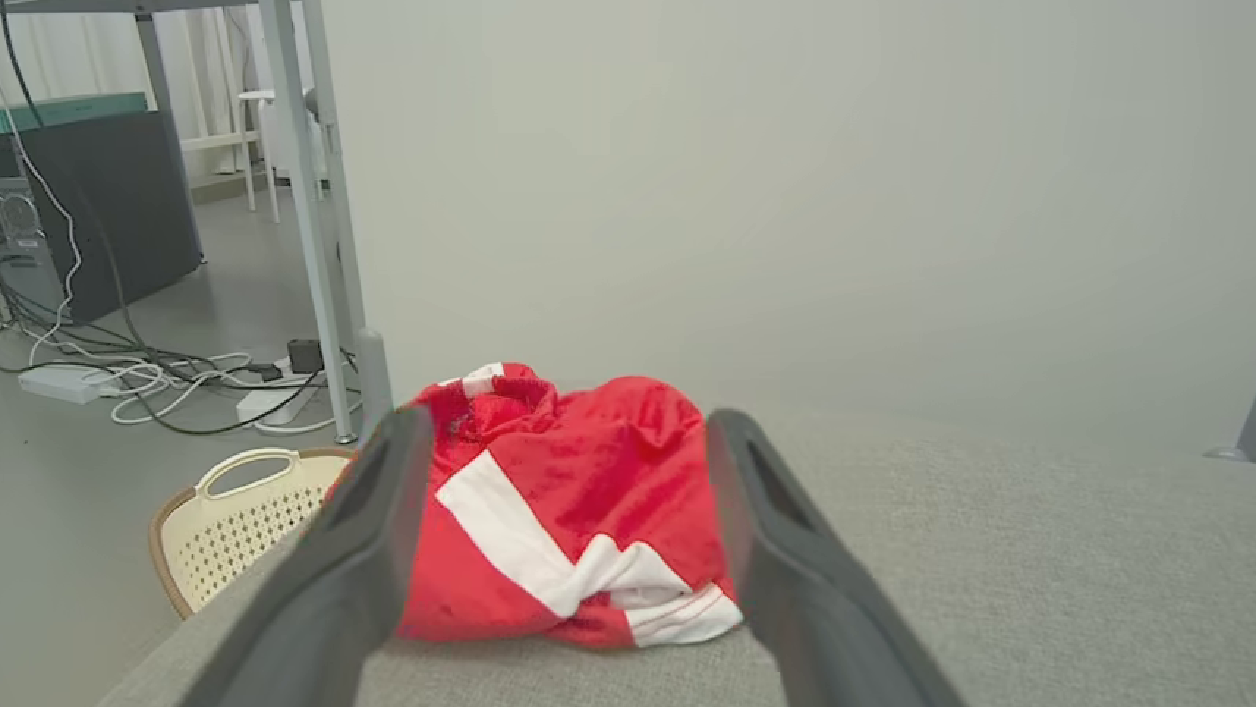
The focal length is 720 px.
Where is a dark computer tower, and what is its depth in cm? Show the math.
Pixel: (100, 154)
Endpoints: (49, 103), (115, 308)
Size in the image = sqrt((115 - 49)^2 + (308 - 103)^2) = 215 px
True size ≈ 50.0 cm
Distance = focal length * true size / size in the image = 720 * 50.0 / 215 = 167.4 cm
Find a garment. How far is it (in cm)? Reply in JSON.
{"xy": [569, 550], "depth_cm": 30.1}
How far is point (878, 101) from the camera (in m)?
0.652
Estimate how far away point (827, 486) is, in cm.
37.9
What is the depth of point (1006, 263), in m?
0.665
